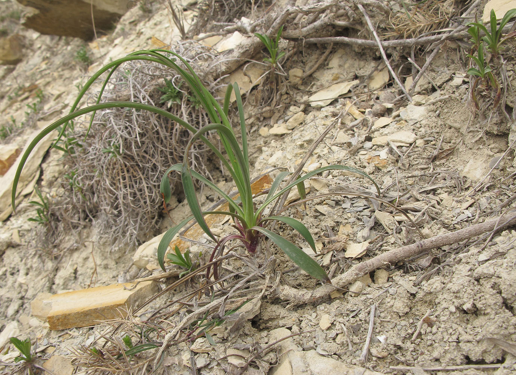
How long is the limestone fragment at (94, 304) physically?
(A) 236 millimeters
(B) 146 millimeters
B
The limestone fragment at (94, 304) less wide than 80 millimeters?
(A) No
(B) Yes
B
If you measured the small green sprout at (272, 47) with a tape, what would you get along its longest side?
(A) 145 millimeters
(B) 65 millimeters
(C) 43 millimeters
(D) 97 millimeters
C
